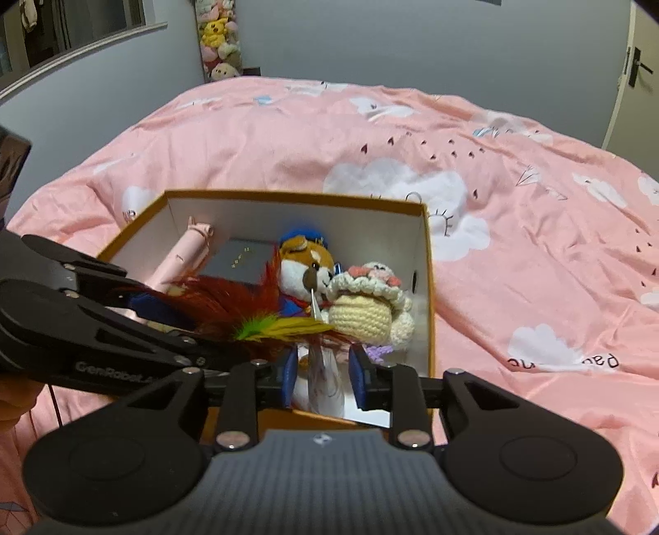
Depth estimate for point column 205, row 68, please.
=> 162.1 cm
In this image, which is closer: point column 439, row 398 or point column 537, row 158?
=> point column 439, row 398
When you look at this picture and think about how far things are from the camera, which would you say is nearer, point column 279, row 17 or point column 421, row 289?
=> point column 421, row 289
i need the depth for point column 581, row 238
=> 37.4 cm
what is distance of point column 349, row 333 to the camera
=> 23.8 cm
